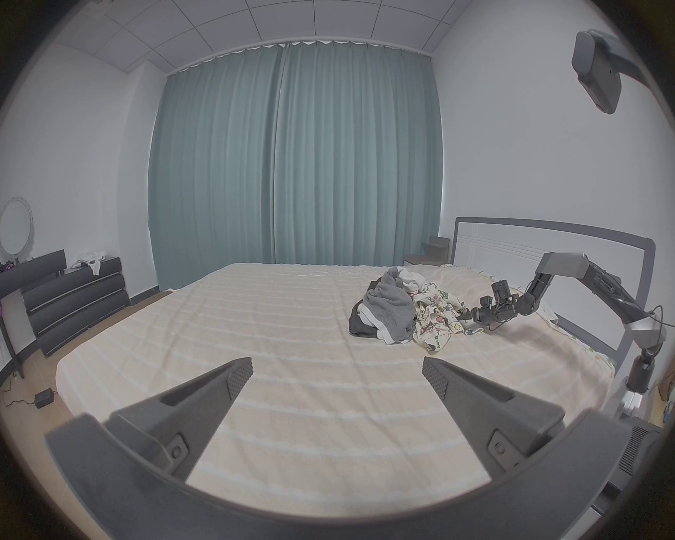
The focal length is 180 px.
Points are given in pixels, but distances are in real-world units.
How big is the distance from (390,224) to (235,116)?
6.293 feet

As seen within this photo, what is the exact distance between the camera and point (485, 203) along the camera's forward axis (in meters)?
1.052

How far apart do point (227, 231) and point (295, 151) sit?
1025 millimetres

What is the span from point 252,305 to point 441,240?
1699 mm

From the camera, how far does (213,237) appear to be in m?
1.667

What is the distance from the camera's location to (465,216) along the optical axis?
130.2cm

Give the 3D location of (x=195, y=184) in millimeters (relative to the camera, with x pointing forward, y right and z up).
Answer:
(1500, -1478, 897)

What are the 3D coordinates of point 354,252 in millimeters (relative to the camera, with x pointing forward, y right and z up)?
(1753, 169, 162)

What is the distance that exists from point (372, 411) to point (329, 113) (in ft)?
6.803

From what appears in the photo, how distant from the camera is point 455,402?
0.062 m

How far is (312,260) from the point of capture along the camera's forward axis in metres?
1.747

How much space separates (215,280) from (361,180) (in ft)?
4.773

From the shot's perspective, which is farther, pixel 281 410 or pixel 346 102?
pixel 346 102

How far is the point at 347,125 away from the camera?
1431mm

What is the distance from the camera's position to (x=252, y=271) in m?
1.239

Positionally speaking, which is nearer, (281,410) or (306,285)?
(281,410)

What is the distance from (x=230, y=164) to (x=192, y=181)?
502 mm

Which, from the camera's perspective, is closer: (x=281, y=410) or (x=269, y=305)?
(x=281, y=410)

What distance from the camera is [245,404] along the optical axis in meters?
0.293

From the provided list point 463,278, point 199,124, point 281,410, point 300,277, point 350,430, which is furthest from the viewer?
point 199,124

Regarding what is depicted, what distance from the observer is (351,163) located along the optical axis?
5.018 feet

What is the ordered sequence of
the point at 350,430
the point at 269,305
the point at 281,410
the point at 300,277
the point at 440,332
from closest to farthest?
the point at 350,430 → the point at 281,410 → the point at 440,332 → the point at 269,305 → the point at 300,277

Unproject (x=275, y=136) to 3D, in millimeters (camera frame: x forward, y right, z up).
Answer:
(1419, -573, 1249)
